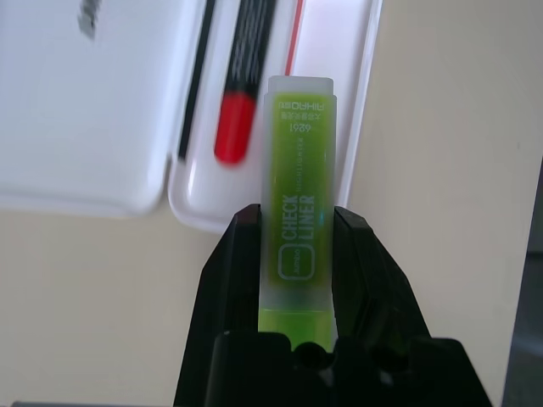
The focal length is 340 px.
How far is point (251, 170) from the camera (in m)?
0.173
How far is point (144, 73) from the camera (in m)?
0.164
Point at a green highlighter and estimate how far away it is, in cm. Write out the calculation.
Position in the image: (294, 307)
Endpoints: (261, 212), (332, 214)
Span in pixels = √((332 − 261)² + (214 − 212)²) = 71 px
Physical span ≈ 2.3 cm
Depth = focal length × physical span / span in pixels = 340 × 2.3 / 71 = 11.0 cm
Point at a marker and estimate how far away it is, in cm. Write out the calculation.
Position in the image: (255, 16)
Endpoints: (226, 77), (259, 83)
Span in pixels = √((259 − 226)² + (83 − 77)²) = 34 px
Physical span ≈ 1.7 cm
Depth = focal length × physical span / span in pixels = 340 × 1.7 / 34 = 17.0 cm
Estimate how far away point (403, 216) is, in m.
0.157
